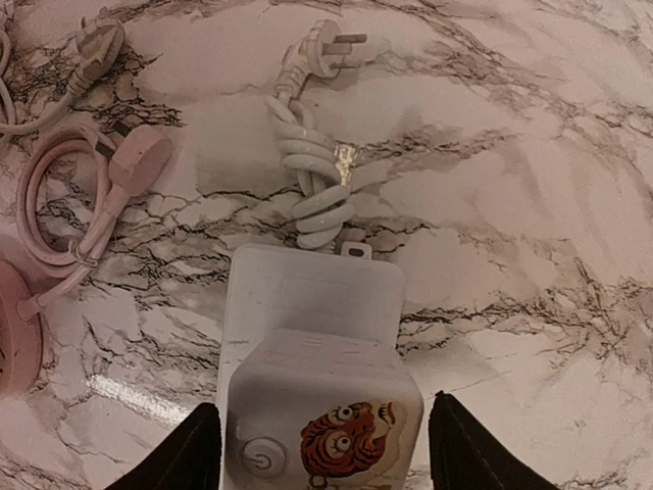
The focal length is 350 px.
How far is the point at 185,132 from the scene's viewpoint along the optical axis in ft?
0.617

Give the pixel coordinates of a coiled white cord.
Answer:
(316, 184)

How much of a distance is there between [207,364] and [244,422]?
101 millimetres

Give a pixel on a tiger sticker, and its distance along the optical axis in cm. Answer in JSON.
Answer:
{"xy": [343, 447], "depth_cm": 8.6}

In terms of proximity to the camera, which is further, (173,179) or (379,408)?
(173,179)

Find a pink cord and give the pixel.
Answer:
[61, 194]

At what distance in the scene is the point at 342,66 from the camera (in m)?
0.189

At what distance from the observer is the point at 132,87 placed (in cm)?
19.1

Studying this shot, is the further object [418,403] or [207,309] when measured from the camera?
[207,309]

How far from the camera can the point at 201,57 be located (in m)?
0.192

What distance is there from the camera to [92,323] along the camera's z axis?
0.181m

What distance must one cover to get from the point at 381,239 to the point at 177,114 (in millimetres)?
139

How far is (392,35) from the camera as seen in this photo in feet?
0.628

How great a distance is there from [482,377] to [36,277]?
0.947 feet

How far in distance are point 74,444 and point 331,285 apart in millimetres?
213

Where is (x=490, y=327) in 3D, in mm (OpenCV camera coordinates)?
(97, 48, 179)

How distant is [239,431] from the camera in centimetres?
8.8

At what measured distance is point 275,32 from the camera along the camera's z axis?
0.192 meters

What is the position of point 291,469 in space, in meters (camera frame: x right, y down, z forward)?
(-0.008, 0.064, 0.086)

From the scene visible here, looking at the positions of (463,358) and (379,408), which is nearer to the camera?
(379,408)
